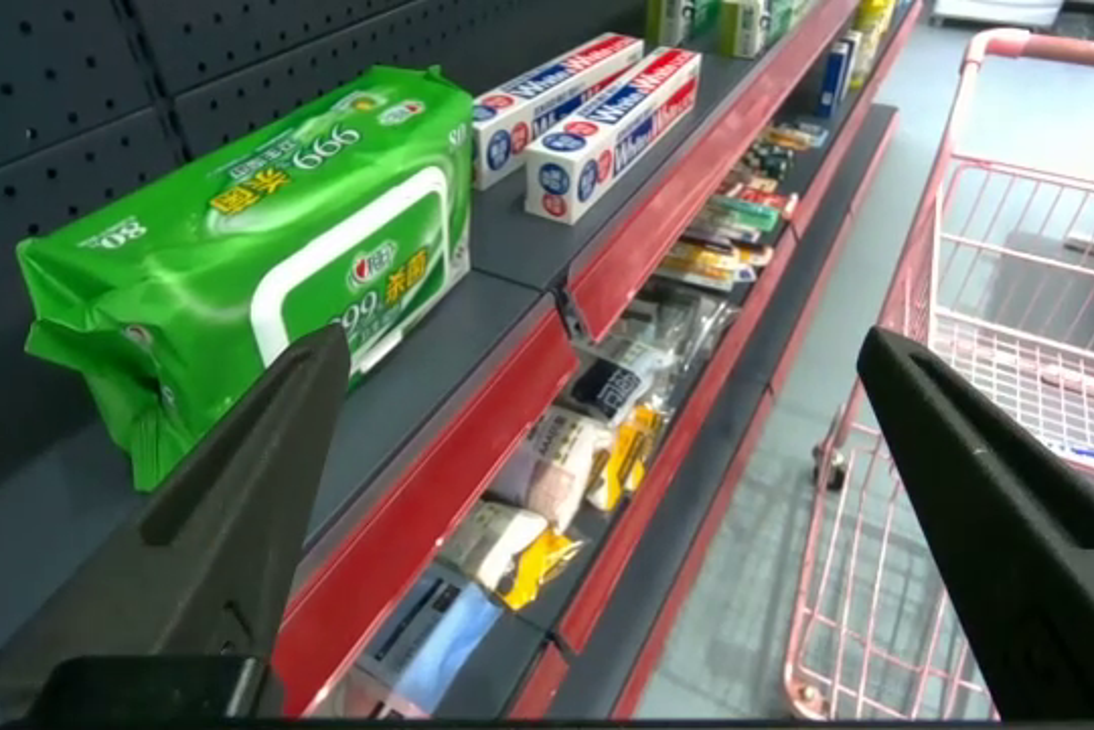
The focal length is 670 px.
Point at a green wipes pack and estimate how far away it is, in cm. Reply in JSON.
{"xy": [258, 242], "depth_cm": 23.5}
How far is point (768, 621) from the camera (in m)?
1.203
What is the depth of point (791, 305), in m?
1.578
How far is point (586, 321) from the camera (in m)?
0.383
